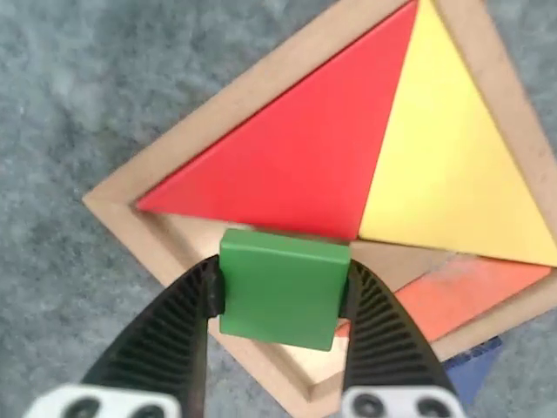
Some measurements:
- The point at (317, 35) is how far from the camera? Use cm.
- It's about 10.3 centimetres away.
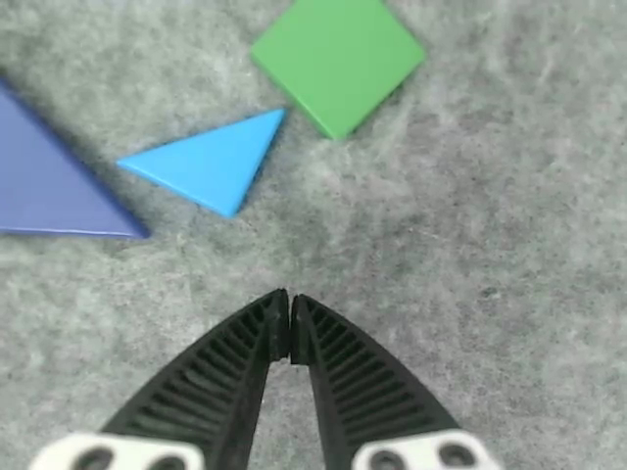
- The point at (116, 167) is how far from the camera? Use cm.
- It's about 12.7 centimetres away.
